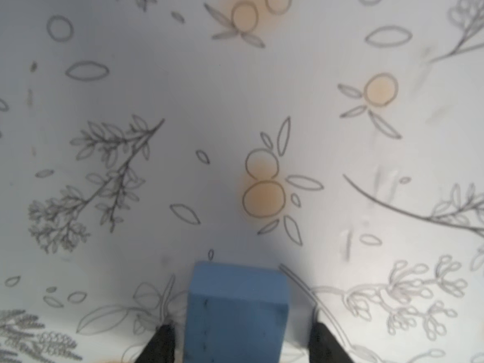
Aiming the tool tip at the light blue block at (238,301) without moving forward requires 0 mm right and 23 mm up.
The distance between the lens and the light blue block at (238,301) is 79 mm.
